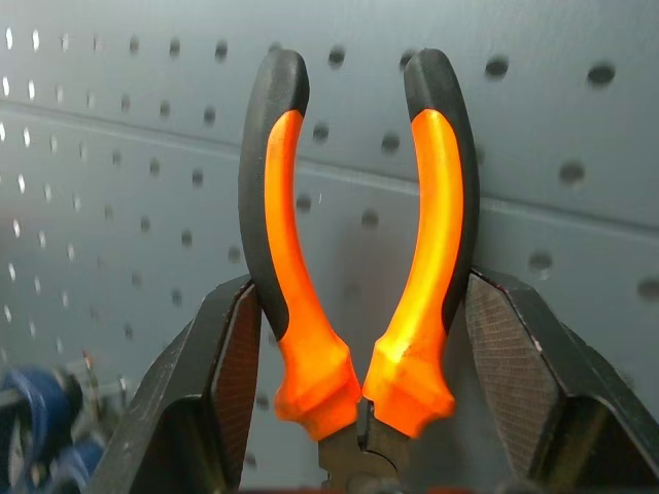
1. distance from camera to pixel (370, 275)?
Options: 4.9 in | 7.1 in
4.9 in
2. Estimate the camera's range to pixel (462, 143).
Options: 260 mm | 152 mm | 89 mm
89 mm
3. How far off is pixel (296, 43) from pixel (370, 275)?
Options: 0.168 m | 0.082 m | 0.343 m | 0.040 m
0.082 m
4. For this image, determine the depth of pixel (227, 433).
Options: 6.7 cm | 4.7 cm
6.7 cm
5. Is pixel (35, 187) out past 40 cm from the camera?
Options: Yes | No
No
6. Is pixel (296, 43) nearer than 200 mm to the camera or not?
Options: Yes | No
Yes
